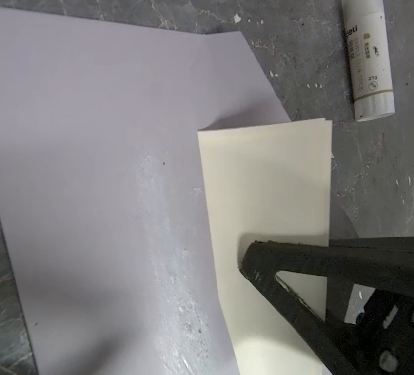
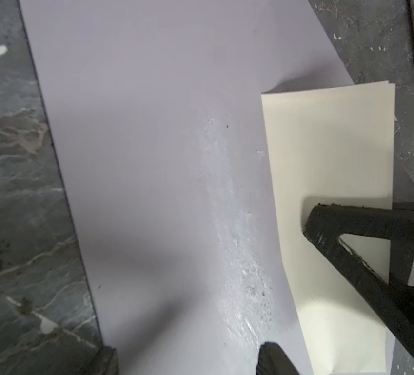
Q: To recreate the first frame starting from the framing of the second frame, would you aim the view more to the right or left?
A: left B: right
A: B
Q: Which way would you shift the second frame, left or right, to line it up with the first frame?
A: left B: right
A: A
